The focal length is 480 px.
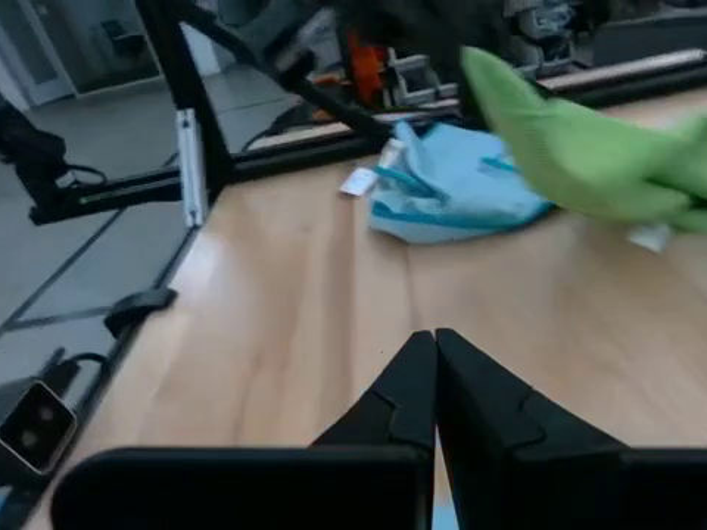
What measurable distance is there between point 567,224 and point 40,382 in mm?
398

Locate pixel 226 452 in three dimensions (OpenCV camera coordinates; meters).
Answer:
(-0.009, 0.014, 0.036)

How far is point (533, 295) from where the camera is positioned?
0.328m

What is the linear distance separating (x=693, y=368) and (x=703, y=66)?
0.545m

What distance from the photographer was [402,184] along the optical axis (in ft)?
1.621

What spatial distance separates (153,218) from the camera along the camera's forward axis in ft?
9.362

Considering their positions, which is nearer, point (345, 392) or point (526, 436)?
point (526, 436)

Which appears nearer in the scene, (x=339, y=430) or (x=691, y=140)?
(x=339, y=430)

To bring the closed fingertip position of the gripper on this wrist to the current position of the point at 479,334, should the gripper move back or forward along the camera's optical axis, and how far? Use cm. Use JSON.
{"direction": "forward", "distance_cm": 20.1}

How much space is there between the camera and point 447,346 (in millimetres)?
94

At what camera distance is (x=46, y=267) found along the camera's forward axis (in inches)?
102.65

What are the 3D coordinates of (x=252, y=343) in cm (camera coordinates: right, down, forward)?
(-7.4, 5.8, 35.8)

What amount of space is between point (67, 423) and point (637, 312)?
0.367 meters

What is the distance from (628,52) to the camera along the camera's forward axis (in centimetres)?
178.1

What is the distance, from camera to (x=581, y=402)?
0.247 metres

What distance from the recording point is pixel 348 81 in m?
2.344

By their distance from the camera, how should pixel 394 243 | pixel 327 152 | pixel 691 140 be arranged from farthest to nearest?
pixel 327 152 > pixel 394 243 > pixel 691 140

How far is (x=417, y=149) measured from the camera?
517mm

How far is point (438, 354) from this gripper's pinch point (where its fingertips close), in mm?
19

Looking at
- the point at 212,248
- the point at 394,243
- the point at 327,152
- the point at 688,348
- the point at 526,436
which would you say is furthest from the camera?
the point at 327,152

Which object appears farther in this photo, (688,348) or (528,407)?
(688,348)

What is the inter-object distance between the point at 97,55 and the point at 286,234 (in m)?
5.725

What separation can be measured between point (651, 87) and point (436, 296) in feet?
1.544

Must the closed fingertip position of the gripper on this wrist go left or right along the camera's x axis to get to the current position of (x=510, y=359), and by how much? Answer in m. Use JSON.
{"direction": "right", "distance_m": 0.078}

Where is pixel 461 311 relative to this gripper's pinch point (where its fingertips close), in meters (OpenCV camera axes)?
(0.059, 0.014, 0.224)

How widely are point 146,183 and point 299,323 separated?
1.428 ft

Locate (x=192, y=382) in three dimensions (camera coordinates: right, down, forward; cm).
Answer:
(-11.1, 8.1, 33.8)
